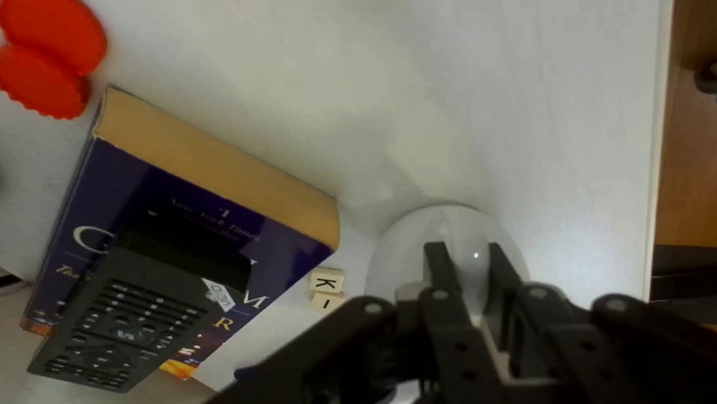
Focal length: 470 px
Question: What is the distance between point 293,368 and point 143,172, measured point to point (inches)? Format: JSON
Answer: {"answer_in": 4.6}

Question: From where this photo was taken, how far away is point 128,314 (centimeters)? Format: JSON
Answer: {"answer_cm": 21.2}

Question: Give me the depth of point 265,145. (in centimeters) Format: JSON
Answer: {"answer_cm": 20.6}

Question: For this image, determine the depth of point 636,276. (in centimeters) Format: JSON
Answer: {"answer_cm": 26.7}

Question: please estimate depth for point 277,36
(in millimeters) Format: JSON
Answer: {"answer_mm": 170}

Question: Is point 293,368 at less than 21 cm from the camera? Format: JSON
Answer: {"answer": true}

